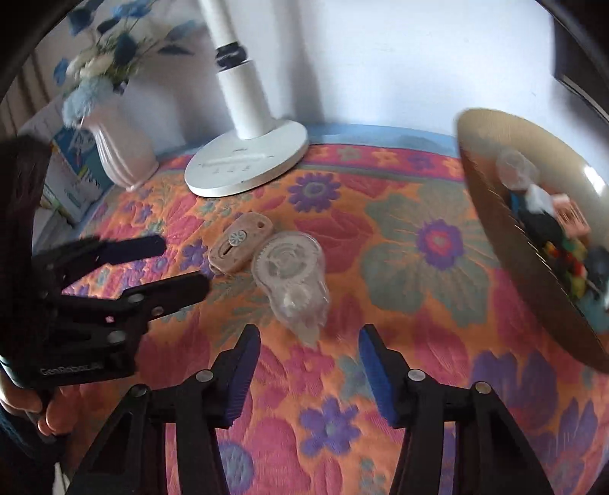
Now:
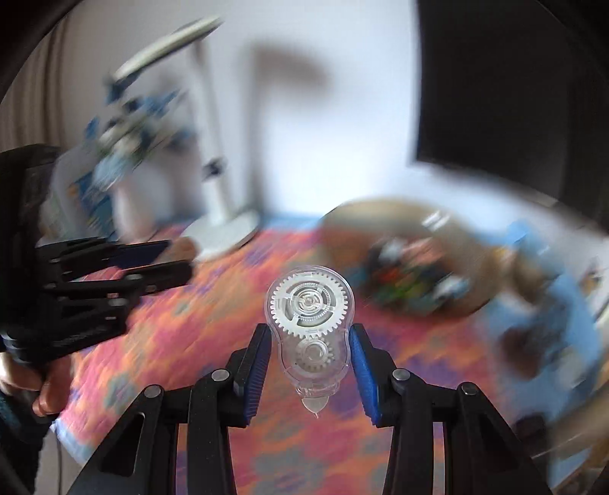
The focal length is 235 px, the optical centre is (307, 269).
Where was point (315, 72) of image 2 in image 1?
out of view
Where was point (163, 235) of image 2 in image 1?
[168, 168]
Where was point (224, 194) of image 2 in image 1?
[252, 96]
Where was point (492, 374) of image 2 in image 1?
out of view
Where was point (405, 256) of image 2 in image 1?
[558, 218]
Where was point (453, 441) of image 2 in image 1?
on the gripper
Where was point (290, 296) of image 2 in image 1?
moved
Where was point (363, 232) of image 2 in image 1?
[492, 163]
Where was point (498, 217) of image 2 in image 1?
out of view
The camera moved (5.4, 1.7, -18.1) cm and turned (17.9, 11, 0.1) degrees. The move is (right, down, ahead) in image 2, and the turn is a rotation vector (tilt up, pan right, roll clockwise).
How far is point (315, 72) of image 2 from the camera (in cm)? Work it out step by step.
Same point in image 1: out of view, so can't triangulate
Depth by eye ≈ 32.4 cm
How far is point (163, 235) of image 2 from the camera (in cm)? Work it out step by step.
Same point in image 1: (168, 168)
Lens distortion: too large to triangulate
Depth by eye ≈ 46.1 cm
